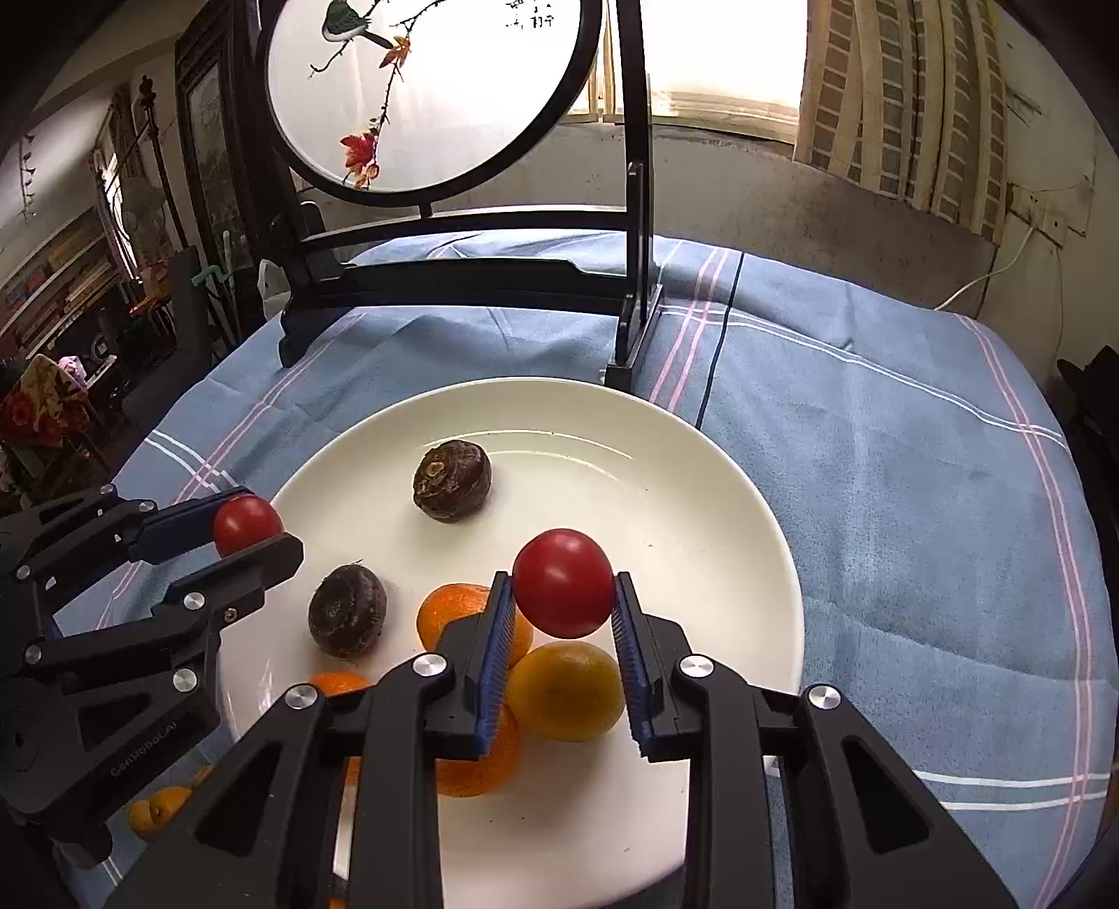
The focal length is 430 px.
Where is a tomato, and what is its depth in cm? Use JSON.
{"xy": [561, 575], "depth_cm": 10.6}
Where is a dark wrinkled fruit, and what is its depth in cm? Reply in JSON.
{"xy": [452, 475], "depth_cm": 20.4}
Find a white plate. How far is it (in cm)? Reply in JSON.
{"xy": [585, 825], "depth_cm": 11.5}
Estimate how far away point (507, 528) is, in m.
0.209
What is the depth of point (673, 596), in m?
0.178
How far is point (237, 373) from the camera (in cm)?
35.7
